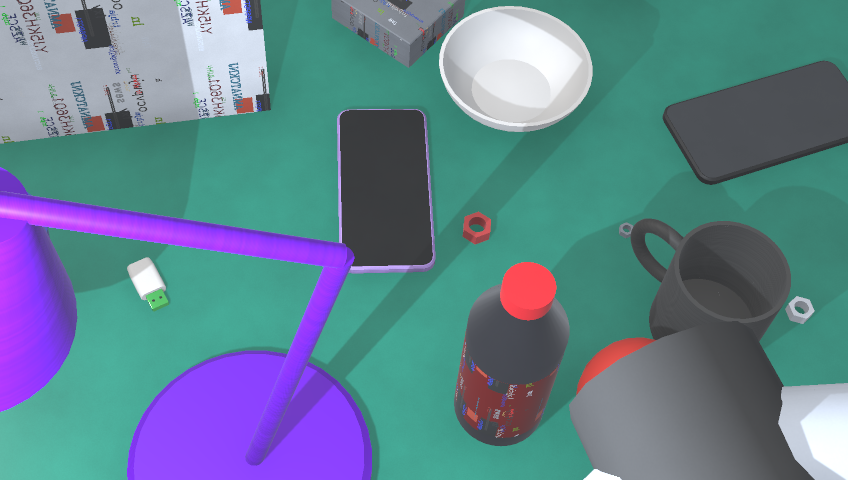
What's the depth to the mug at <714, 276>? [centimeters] 85.2 cm
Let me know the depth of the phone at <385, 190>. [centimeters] 87.9 cm
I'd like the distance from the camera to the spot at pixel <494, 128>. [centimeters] 92.3 cm
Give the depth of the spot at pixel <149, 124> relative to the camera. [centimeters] 90.7 cm
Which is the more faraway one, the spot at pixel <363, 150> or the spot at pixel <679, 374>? the spot at pixel <363, 150>
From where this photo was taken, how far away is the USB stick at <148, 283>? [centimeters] 82.8 cm
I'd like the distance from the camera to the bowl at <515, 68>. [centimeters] 95.0 cm
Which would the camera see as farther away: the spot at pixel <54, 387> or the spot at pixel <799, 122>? the spot at pixel <799, 122>
